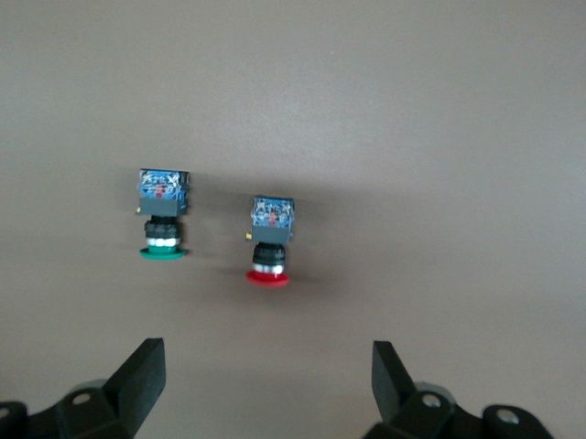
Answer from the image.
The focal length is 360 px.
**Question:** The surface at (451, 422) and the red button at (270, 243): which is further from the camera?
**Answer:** The red button at (270, 243)

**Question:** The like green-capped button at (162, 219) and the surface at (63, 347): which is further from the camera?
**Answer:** The surface at (63, 347)

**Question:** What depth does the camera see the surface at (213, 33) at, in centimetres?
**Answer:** Roughly 30.4 cm

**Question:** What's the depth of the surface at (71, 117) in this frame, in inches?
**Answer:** Roughly 12.4 in

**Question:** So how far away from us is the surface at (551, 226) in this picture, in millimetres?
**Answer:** Roughly 334 mm

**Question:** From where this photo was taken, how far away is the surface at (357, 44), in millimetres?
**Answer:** Roughly 306 mm

